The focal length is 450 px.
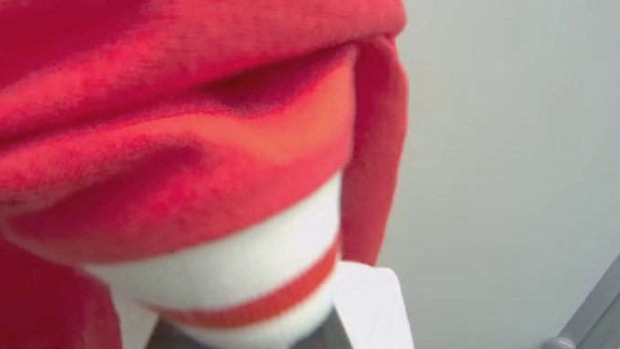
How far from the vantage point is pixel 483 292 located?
0.668 metres

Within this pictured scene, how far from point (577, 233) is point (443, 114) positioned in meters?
0.223

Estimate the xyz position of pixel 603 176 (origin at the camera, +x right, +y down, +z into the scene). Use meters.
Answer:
(0.342, 0.001, 0.585)

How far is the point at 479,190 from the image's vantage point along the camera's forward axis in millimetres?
613

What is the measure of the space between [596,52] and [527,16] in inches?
3.30

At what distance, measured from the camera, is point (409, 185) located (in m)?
0.623

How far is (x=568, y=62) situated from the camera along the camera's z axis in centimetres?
54.2

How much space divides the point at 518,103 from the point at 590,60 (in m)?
0.082

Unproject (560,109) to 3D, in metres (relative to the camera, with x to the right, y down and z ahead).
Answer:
(0.284, -0.076, 0.563)

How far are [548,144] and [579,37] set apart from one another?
0.125 metres

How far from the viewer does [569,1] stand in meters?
0.517

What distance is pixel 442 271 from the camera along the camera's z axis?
0.666 meters

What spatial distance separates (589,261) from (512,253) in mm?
88

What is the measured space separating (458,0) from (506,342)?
18.65 inches

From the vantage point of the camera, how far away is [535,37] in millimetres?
535

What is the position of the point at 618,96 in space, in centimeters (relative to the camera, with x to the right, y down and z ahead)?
(34.0, -8.8, 54.9)

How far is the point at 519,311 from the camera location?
0.670 metres

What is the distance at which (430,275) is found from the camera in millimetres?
671
